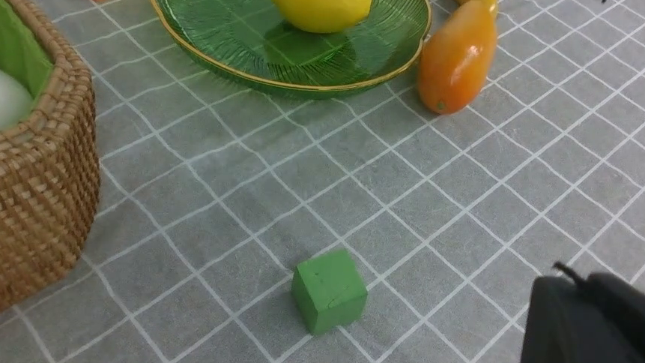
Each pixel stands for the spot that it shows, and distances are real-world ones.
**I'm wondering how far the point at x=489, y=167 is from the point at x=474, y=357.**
0.18 m.

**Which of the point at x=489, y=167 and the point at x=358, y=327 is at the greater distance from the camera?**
The point at x=489, y=167.

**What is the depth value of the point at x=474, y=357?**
0.45 m.

